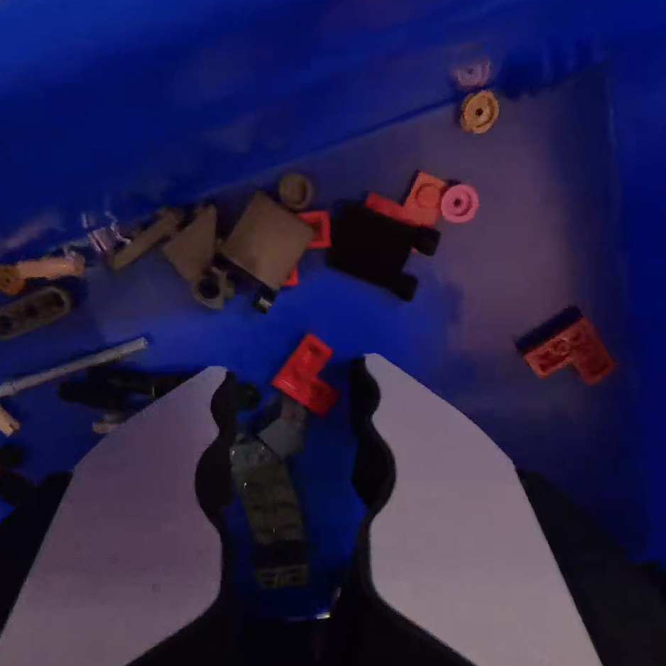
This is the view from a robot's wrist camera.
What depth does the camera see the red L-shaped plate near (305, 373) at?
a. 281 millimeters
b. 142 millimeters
b

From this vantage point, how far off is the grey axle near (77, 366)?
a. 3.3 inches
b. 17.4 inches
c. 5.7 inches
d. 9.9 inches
c

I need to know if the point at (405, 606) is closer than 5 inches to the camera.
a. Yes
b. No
a

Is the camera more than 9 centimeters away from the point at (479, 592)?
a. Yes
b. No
b

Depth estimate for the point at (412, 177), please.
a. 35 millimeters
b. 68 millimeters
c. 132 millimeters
c

